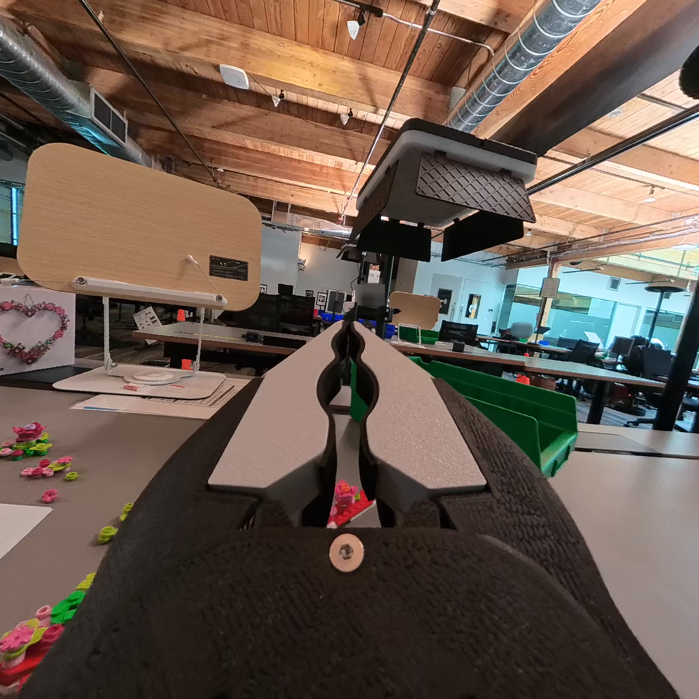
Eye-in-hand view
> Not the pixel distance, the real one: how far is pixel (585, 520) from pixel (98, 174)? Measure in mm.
824 millimeters.
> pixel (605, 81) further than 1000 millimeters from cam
Yes.
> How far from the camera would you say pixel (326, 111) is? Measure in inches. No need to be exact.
152 inches.
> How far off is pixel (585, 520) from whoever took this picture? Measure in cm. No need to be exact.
31 centimeters.
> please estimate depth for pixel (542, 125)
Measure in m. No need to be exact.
2.29 meters.
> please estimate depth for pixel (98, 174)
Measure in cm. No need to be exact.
48 centimeters.
